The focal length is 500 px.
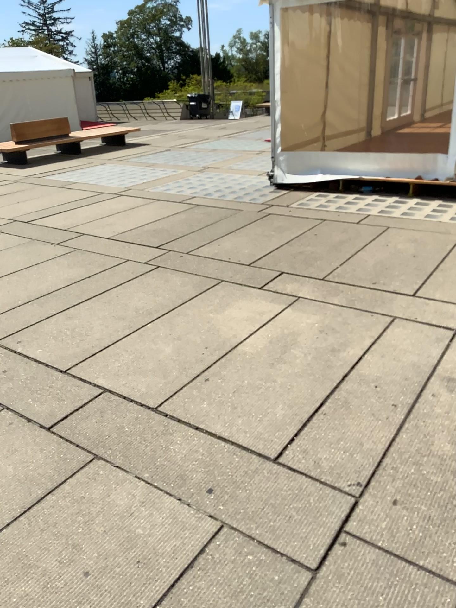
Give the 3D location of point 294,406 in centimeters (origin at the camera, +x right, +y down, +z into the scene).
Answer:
(36, 58, 266)

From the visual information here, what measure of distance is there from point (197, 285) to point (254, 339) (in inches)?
42.6

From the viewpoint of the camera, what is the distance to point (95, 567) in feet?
5.99

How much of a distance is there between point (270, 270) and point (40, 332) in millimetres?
2006

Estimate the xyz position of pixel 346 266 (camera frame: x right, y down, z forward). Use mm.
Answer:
(1084, -284, 4559)

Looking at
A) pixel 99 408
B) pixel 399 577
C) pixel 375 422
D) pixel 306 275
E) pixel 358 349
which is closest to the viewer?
pixel 399 577

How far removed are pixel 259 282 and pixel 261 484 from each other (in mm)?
2285

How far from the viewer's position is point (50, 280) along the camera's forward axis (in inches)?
177

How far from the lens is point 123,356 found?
3.25 m

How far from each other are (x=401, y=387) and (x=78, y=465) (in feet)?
5.69

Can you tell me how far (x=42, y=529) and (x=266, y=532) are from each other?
0.88 meters

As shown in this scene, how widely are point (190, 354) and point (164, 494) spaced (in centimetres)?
119

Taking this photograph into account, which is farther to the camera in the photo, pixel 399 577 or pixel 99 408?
pixel 99 408

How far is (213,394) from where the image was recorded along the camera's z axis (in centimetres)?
281

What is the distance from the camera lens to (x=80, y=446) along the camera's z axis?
8.05 feet

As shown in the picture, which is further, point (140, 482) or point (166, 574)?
point (140, 482)

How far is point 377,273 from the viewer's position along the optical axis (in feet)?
14.3

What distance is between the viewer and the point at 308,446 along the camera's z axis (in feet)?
7.73

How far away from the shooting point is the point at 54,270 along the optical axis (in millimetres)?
4707

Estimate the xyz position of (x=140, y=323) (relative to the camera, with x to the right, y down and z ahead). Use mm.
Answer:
(-633, 187, 3670)

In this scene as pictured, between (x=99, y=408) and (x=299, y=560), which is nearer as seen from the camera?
(x=299, y=560)

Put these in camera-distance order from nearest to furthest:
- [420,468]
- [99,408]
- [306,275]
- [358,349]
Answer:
[420,468] → [99,408] → [358,349] → [306,275]

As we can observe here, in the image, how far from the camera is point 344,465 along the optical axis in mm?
2236
